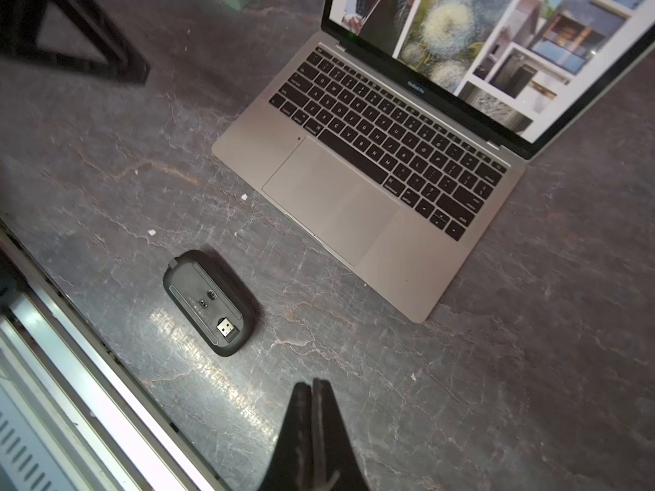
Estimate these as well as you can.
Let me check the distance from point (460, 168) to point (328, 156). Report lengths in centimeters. about 15.1 cm
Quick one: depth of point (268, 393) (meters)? about 0.278 m
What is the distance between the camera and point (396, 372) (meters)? about 0.284 m
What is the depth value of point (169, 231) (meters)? about 0.314 m
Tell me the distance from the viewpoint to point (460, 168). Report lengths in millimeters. about 321 mm
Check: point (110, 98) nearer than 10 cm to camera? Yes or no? no
